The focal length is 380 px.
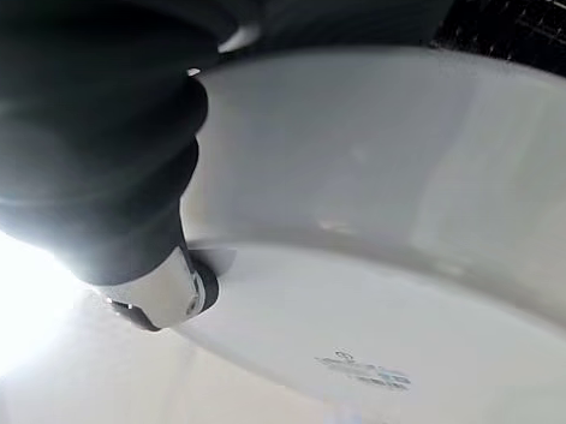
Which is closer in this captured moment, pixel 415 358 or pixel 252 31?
pixel 252 31

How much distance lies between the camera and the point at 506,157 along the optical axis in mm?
80

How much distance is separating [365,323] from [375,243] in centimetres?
4.3

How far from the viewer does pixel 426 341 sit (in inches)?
4.59

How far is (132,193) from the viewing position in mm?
67

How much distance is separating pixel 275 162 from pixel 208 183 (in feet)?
0.070

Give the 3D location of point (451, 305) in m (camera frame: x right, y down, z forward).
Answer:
(0.040, 0.022, 0.091)

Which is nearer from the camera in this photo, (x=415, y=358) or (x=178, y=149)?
(x=178, y=149)

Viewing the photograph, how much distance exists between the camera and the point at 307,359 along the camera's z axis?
0.177 m

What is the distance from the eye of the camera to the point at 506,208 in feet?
0.271

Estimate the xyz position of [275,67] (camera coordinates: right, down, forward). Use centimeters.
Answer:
(-0.2, -3.4, 9.1)

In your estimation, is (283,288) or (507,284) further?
(283,288)

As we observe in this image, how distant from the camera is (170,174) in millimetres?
71

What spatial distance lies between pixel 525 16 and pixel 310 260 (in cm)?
48.9

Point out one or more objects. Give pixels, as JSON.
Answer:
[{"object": "plate", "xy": [417, 285]}]

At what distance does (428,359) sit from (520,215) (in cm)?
6.8

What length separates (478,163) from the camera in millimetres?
81

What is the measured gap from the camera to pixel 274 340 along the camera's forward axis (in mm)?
168
